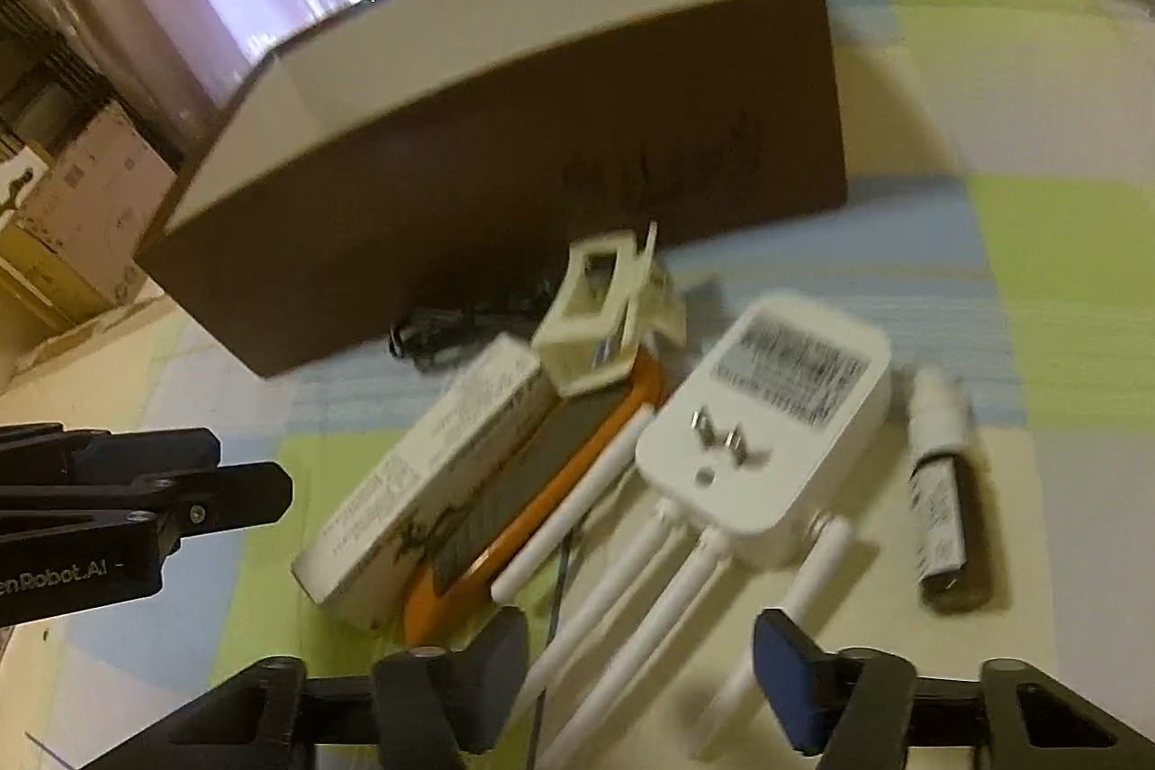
Width across the long white carton, please.
=> 0.036 m
distance camera the brown box
=> 0.253 m
Looking at this photo, is the small dark bottle or the long white carton farther from where the picture was taken?
=> the long white carton
